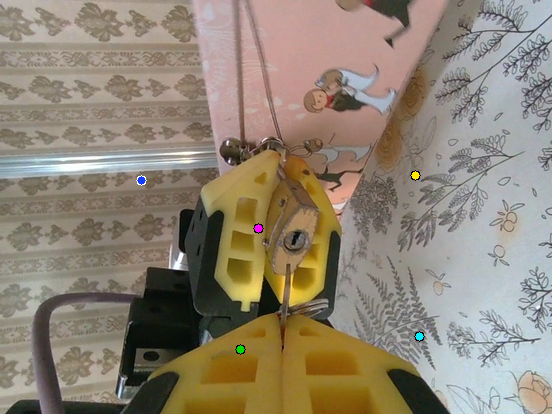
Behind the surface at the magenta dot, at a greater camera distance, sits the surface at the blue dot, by 28 inches.
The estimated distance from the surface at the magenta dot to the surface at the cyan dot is 6 inches.
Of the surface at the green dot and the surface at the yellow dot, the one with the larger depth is the surface at the yellow dot.
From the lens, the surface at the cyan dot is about 8 inches away.
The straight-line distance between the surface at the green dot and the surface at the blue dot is 33 inches.
